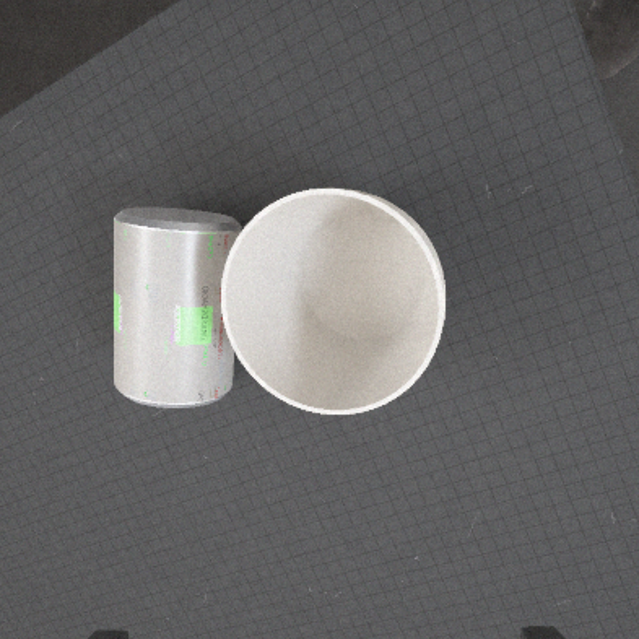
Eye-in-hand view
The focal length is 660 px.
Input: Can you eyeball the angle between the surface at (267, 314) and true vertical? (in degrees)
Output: 10°
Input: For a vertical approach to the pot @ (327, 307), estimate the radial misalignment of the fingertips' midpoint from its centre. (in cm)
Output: 5.6 centimeters
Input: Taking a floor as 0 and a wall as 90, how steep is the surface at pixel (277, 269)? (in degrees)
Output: 76°
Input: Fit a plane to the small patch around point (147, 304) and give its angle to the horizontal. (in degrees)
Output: 0°
